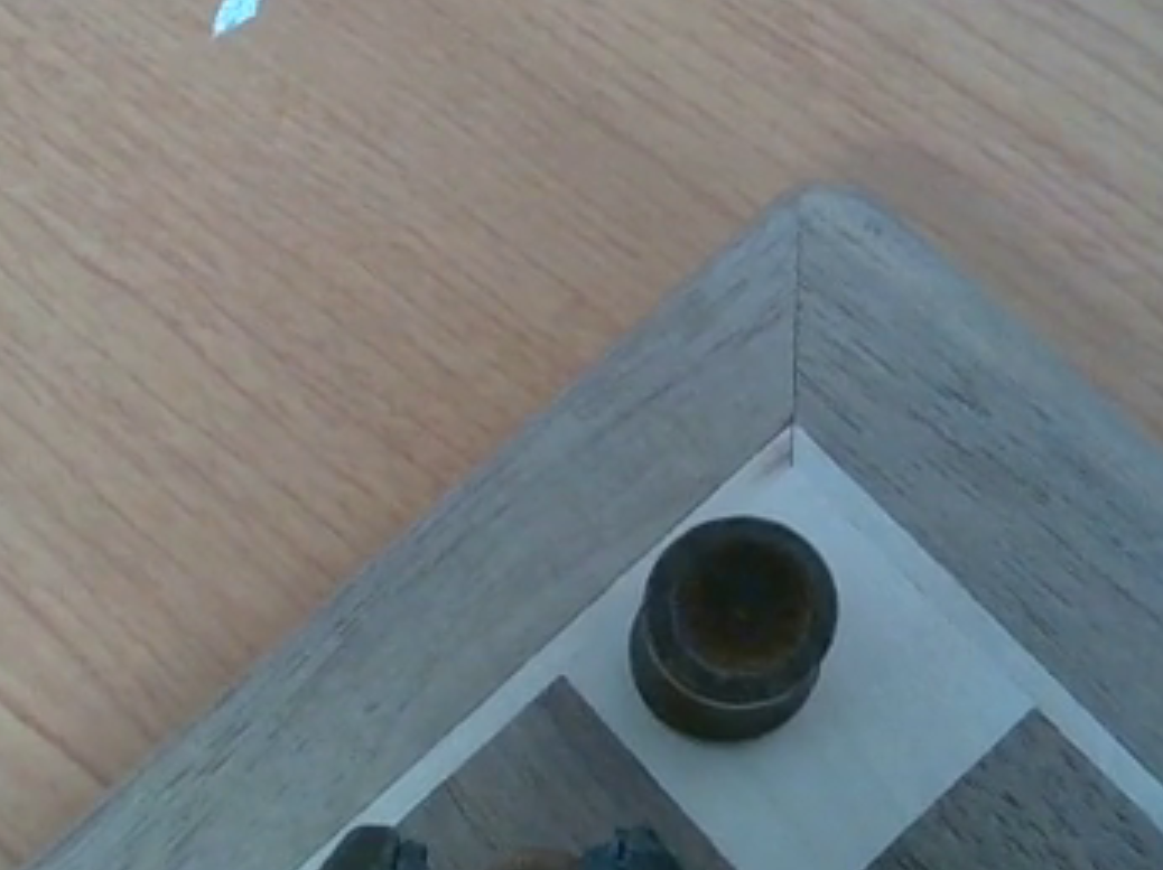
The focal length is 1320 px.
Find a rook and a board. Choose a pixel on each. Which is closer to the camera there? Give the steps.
Rook: pixel (734, 626), depth ≈ 9.3 cm
Board: pixel (1036, 475), depth ≈ 12.3 cm
Comparison: 9.3 < 12.3
Answer: rook
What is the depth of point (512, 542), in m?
0.128
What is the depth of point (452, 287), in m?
0.163
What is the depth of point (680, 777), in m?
0.120
